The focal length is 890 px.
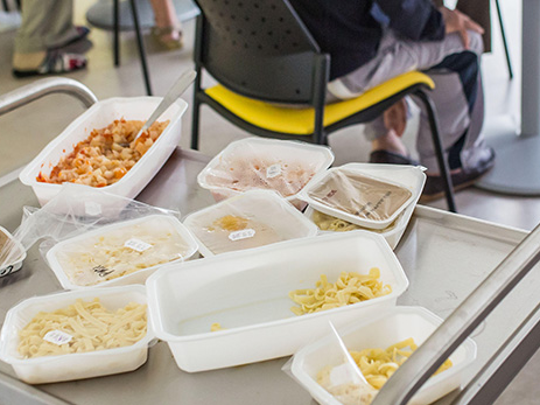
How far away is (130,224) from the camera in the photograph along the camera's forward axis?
127 centimetres

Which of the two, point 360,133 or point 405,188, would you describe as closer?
point 405,188

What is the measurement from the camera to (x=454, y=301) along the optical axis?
3.54 ft

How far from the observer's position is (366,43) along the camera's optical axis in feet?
7.16

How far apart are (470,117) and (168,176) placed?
1394mm

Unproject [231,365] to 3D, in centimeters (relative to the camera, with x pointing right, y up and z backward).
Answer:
(-4, -18, -101)

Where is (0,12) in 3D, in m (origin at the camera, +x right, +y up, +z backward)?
(-1.38, 0.98, -4.66)

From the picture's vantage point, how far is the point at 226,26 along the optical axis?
2.09 meters

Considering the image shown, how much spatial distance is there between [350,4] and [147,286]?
1.29 metres

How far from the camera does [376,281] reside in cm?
105

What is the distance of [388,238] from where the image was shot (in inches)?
46.3

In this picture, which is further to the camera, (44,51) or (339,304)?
(44,51)

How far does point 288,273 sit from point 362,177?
248 millimetres

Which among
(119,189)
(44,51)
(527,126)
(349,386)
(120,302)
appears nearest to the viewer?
(349,386)

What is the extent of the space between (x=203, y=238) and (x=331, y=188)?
20 cm

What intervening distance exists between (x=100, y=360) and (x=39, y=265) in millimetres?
317

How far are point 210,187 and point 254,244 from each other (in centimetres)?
16

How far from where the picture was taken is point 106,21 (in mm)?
4337

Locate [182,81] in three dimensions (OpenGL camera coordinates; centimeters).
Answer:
(-14, 20, -146)

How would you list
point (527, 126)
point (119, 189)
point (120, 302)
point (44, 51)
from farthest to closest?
1. point (44, 51)
2. point (527, 126)
3. point (119, 189)
4. point (120, 302)

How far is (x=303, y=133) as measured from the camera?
7.00ft

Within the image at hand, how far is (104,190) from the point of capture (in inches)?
52.0

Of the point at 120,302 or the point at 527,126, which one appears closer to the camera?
the point at 120,302
